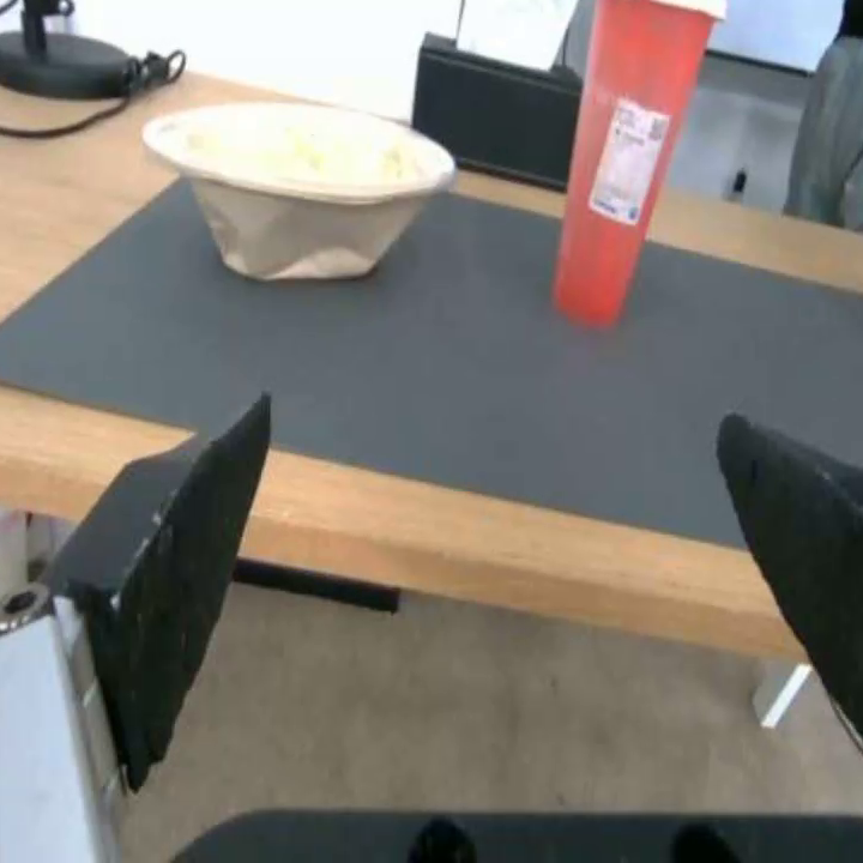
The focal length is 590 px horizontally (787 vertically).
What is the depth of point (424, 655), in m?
1.278
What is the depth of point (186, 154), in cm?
34.3
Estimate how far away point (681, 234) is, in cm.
65.8
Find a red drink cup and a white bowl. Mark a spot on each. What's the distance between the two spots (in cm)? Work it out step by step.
Red drink cup: pixel (646, 52), depth ≈ 36.3 cm
White bowl: pixel (306, 189), depth ≈ 33.9 cm
Offset in the image plane ≈ 21.9 cm
Depth offset = 36.3 − 33.9 = 2.4 cm
Straight-line distance = √(offset in the image plane² + depth offset²) = √(21.9² + 2.4²) = 22.0 cm
